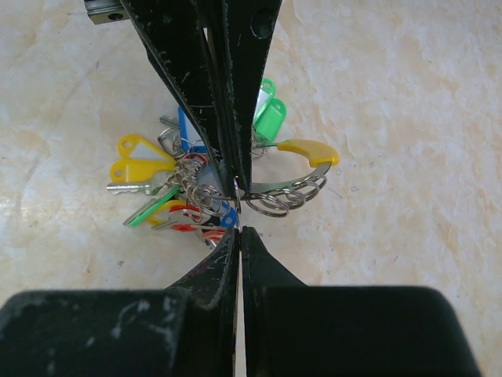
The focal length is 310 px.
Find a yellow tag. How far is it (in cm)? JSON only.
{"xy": [126, 170], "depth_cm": 23.1}
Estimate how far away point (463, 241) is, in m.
0.379
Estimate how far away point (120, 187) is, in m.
0.229
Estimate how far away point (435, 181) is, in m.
0.370
